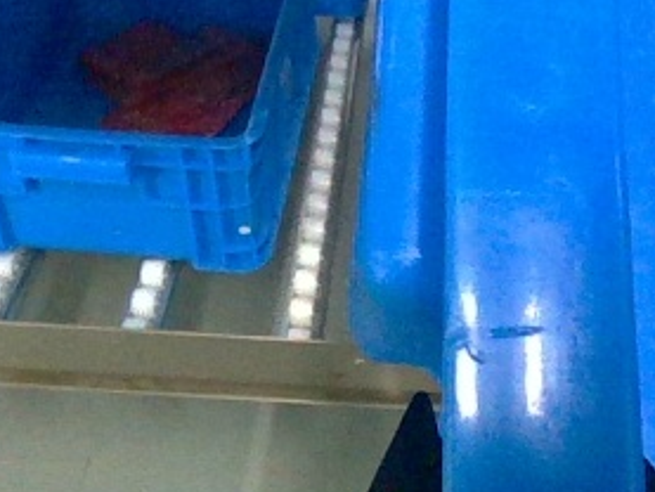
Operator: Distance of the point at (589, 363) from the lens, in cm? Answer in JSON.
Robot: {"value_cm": 7}
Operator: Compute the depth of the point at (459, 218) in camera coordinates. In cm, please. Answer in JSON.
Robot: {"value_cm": 8}
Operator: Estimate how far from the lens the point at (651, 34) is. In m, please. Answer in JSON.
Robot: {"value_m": 0.26}
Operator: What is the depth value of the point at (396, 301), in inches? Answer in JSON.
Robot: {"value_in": 3}
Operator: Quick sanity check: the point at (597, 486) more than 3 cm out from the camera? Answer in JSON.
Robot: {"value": true}
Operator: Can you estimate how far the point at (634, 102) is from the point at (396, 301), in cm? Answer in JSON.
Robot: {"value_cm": 19}
